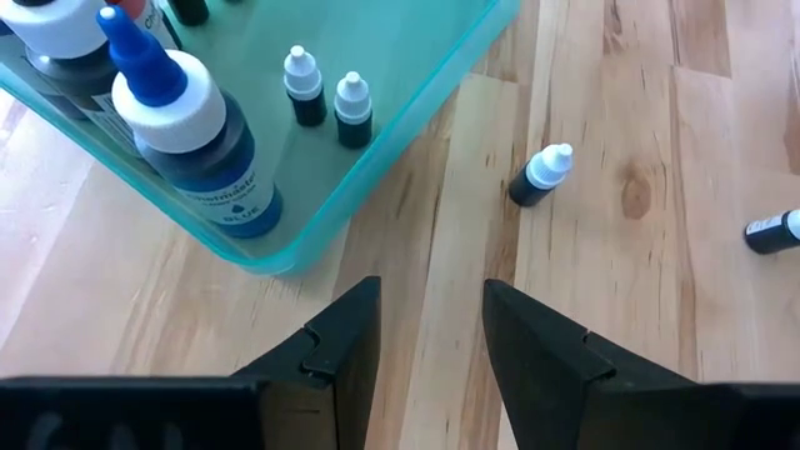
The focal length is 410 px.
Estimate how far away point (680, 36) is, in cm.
27.4
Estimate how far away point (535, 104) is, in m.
0.245
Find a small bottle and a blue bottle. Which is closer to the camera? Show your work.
Small bottle: at (543, 174), depth ~ 19.1 cm
Blue bottle: at (184, 118), depth ~ 11.8 cm
Compare the depths: 11.8 < 19.1
Answer: blue bottle
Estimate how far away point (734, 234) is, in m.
0.229
